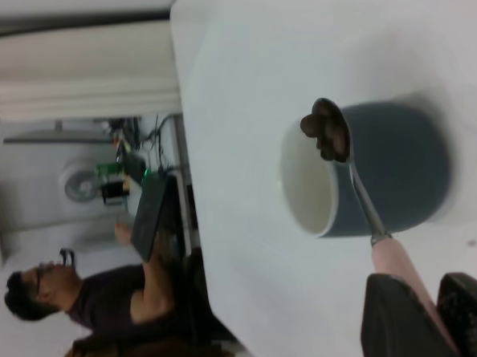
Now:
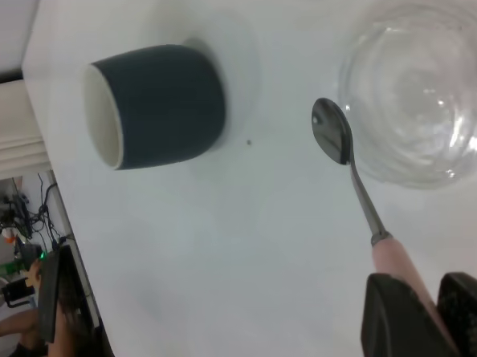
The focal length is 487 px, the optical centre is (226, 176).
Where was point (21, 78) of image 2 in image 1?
[167, 19]
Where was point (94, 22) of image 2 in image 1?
[279, 11]
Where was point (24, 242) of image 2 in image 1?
[128, 150]
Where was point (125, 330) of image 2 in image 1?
[230, 298]
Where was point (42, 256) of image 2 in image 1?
[145, 172]
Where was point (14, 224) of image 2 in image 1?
[122, 130]
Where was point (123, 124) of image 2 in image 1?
[337, 215]
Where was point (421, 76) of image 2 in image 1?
out of view
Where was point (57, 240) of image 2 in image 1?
[164, 166]
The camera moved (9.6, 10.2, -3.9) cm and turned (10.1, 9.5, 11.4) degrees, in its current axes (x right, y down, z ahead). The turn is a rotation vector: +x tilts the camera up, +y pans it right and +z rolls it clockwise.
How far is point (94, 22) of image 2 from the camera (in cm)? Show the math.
Match in image 1: (279, 11)
Lens distortion: small
Without the rotation = (279, 11) rotated by (-10.1, -9.5, -11.4) degrees = (174, 103)
Parallax in y = 103 - 22 = 81 px
Pixels from centre = 103 - 176 = -73 px
Depth = (focal length × move down - pixels from centre × move ahead) / parallax = (487 × 10.2 - (-73) × (-3.9)) / 81 = (4967.4 - 284.7) / 81 = 4682.7 / 81 = 57.8 cm
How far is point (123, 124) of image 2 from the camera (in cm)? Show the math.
Match in image 1: (337, 215)
Lens distortion: small
Without the rotation = (337, 215) rotated by (-10.1, -9.5, -11.4) degrees = (271, 286)
Parallax in y = 286 - 124 = 162 px
Pixels from centre = 286 - 176 = 110 px
Depth = (focal length × move down - pixels from centre × move ahead) / parallax = (487 × 10.2 - 110 × (-3.9)) / 162 = (4967.4 - (-429)) / 162 = 5396.4 / 162 = 33.3 cm
